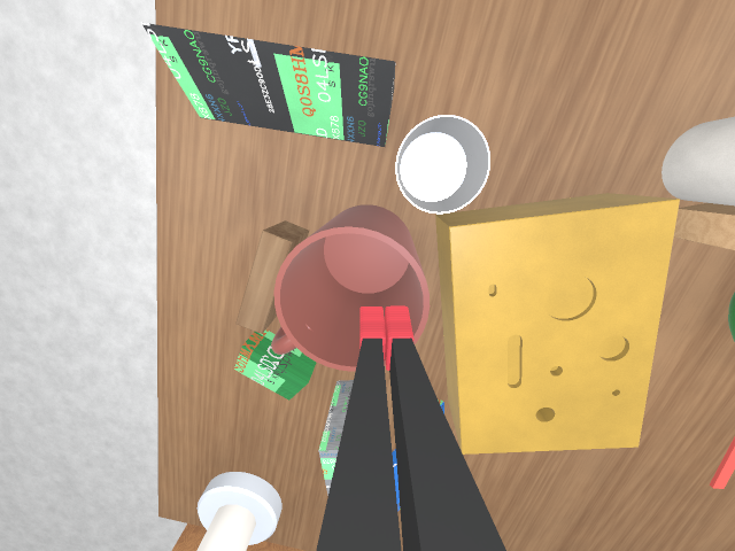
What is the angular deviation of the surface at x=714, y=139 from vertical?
About 2°.
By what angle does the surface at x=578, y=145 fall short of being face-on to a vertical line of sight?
About 0°.
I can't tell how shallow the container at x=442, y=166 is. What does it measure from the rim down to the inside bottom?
About 42 mm.
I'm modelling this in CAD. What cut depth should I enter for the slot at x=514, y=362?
About 4 mm.
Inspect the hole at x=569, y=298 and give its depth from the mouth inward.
About 3 mm.
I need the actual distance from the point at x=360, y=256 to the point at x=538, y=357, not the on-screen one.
About 146 mm.
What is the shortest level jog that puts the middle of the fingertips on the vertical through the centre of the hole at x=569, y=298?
About 115 mm.
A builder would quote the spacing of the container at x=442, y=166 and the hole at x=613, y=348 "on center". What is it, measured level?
About 161 mm.
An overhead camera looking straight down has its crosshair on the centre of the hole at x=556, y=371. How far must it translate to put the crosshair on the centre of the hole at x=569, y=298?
About 53 mm.
